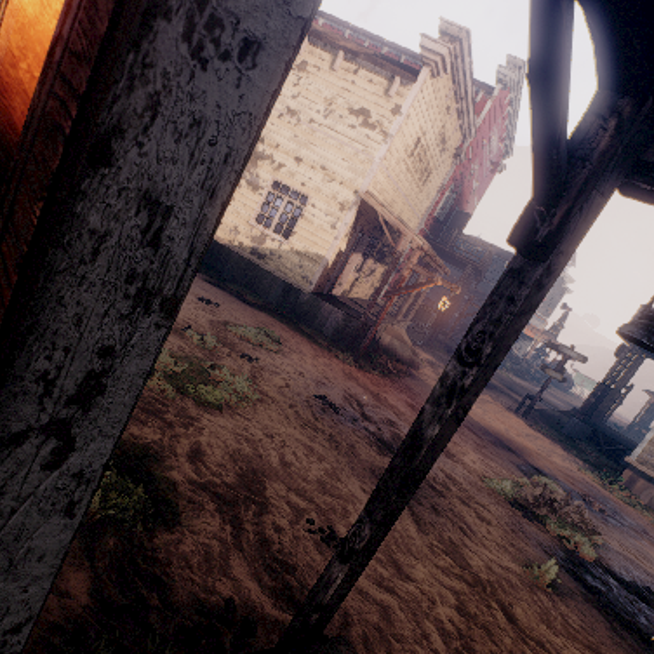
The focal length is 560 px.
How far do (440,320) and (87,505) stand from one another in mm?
31569

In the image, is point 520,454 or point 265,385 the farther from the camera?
point 520,454

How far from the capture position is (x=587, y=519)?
10790 millimetres

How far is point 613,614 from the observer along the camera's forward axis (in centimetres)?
776

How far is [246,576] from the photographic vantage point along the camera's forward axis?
14.2 feet

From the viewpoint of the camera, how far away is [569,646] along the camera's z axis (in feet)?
20.1

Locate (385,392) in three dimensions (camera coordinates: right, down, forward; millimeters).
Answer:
(1429, 1723, 14063)

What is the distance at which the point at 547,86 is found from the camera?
188cm

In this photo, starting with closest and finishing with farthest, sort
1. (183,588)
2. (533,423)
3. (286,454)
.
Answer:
(183,588), (286,454), (533,423)

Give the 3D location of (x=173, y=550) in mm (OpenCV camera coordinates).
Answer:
(-1232, 1794, 4176)

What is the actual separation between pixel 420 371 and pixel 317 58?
10488 millimetres

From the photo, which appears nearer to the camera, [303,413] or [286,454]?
[286,454]

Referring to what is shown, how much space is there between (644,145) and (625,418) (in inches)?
3115

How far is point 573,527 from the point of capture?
34.4ft

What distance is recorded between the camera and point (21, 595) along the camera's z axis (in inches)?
42.9

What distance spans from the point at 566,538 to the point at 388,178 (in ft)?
38.4

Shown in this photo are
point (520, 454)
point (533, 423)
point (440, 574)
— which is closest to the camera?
point (440, 574)

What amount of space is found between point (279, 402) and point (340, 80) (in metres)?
11.0

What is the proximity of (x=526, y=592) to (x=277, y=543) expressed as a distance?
3768 millimetres

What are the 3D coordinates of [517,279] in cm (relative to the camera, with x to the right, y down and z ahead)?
(76, -17, 234)

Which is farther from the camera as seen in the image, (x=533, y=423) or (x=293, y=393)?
(x=533, y=423)

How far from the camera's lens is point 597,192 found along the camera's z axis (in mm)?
2269

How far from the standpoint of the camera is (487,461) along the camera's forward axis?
12665 millimetres
